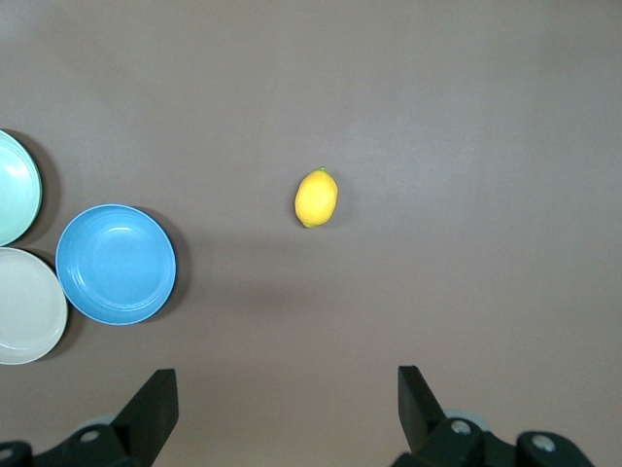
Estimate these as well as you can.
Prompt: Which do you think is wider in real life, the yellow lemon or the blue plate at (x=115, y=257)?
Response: blue plate

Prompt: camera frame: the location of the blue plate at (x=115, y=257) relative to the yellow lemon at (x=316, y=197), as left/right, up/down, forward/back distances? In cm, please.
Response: left 33.5, then down 9.2, then forward 8.0

